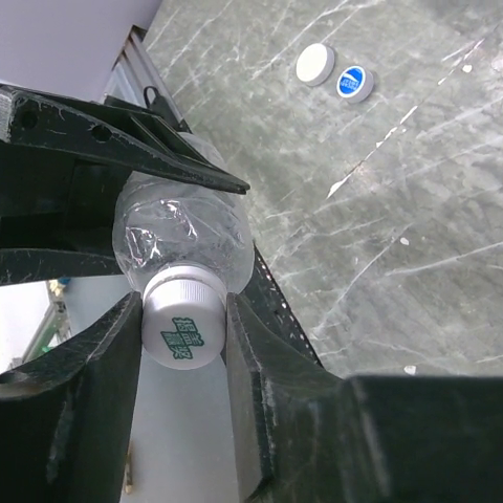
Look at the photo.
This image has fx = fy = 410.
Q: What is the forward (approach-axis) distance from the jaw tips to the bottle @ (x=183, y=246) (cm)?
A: 3.6 cm.
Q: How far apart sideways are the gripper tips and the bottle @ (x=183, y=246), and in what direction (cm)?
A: 0.2 cm to the left.
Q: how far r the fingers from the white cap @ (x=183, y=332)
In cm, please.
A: 1.4 cm.
